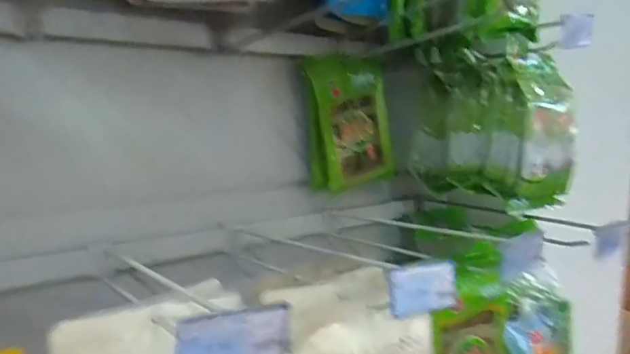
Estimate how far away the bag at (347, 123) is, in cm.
80.7
